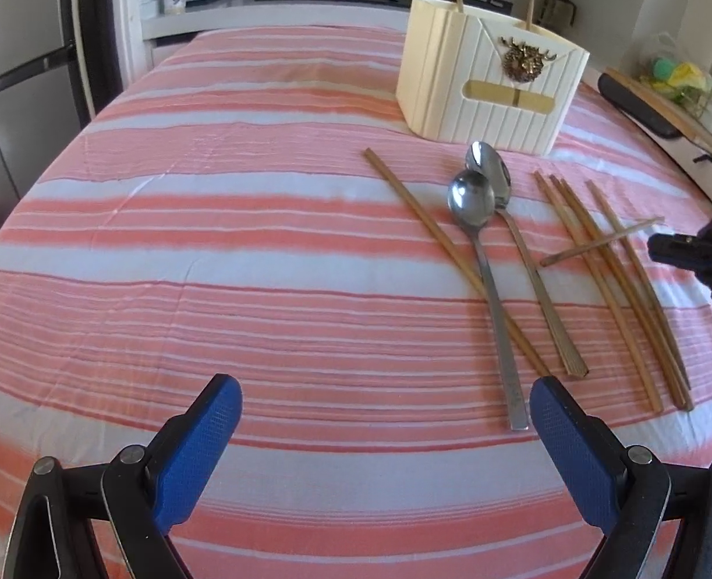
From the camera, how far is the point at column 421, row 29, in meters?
Roughly 0.258 meters from the viewpoint.
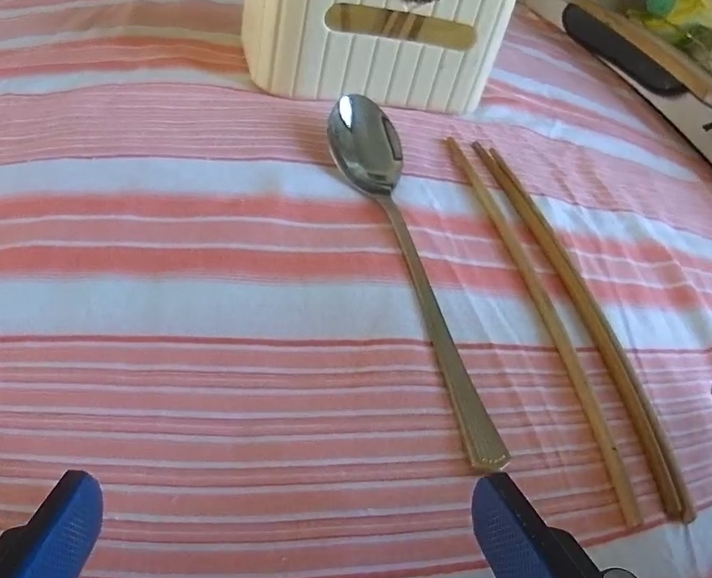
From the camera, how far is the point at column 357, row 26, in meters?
Roughly 0.264 meters from the viewpoint.
